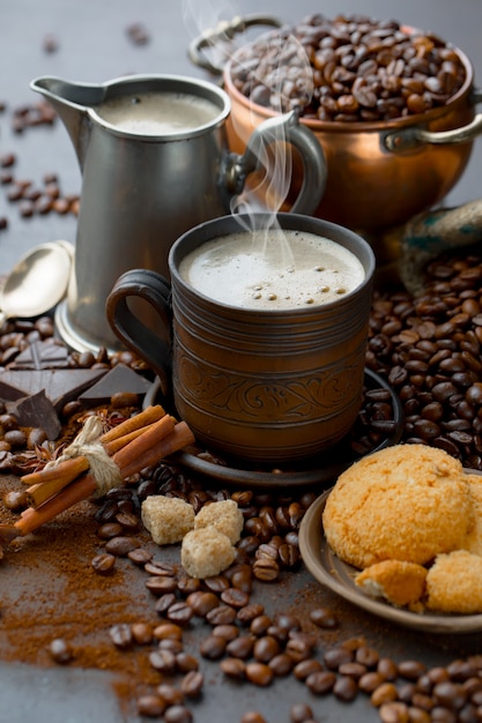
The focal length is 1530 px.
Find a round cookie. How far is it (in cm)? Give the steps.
Pixel: (399, 507)
Edges: (324, 528), (468, 486)
Size in the image = sqrt((468 - 324)**2 + (528 - 486)**2) = 150 px
Physical size ~ 5.8 cm
Distance = focal length * physical size / size in the image = 1530 * 5.8 / 150 = 59.2 cm
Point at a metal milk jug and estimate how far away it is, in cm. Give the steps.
Pixel: (153, 181)
Edges: (56, 325), (227, 96)
Size in the image = sqrt((227 - 56)**2 + (325 - 96)**2) = 286 px
Physical size ~ 13.2 cm
Distance = focal length * physical size / size in the image = 1530 * 13.2 / 286 = 70.6 cm
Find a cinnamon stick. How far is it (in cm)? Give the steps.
Pixel: (56, 505)
Edges: (17, 529), (95, 481)
Size in the image = sqrt((95 - 17)**2 + (529 - 481)**2) = 92 px
Physical size ~ 3.7 cm
Distance = focal length * physical size / size in the image = 1530 * 3.7 / 92 = 61.5 cm
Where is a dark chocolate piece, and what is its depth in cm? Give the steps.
Pixel: (115, 385)
Edges: (79, 399), (145, 377)
Size in the image = sqrt((145 - 79)**2 + (399 - 377)**2) = 70 px
Physical size ~ 3.1 cm
Distance = focal length * physical size / size in the image = 1530 * 3.1 / 70 = 67.8 cm
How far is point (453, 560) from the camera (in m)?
0.575
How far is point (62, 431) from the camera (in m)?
0.682
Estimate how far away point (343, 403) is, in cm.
62.5
